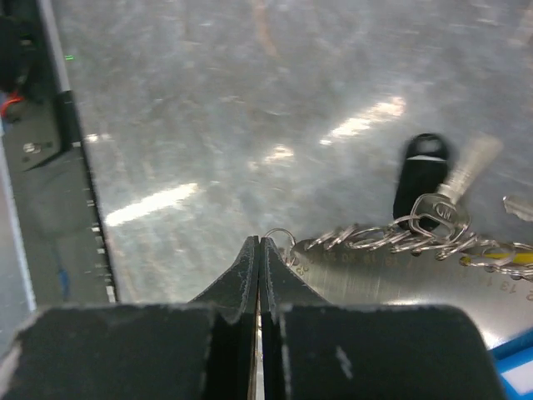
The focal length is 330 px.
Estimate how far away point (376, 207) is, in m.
0.17
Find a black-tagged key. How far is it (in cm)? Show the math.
Location: (428, 153)
Edge pixels: (401, 173), (442, 181)
Span in pixels = √((442 - 401)² + (181 - 173)²) = 42 px
Real span ≈ 1.9 cm
Distance = focal length × real span / span in pixels = 330 × 1.9 / 42 = 14.9 cm
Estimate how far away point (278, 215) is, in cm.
19.4
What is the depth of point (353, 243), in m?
0.17
